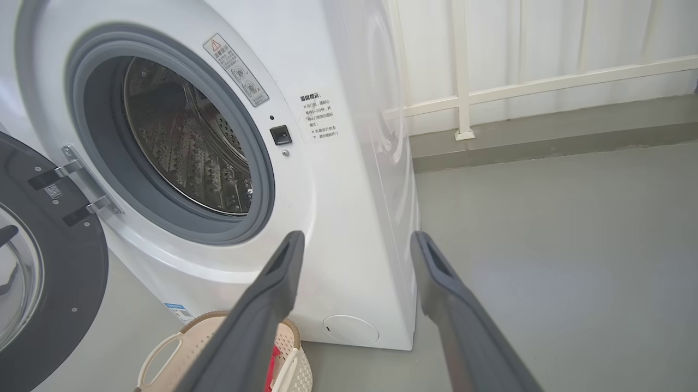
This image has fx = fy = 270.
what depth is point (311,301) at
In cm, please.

That's 47.1 centimeters.

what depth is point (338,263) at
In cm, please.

That's 39.6 centimeters.

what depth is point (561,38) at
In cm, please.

That's 83.5 centimeters.

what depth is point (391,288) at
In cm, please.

That's 39.9 centimeters.

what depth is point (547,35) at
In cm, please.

That's 83.8 centimeters.

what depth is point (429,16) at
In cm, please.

That's 86.6 centimeters.

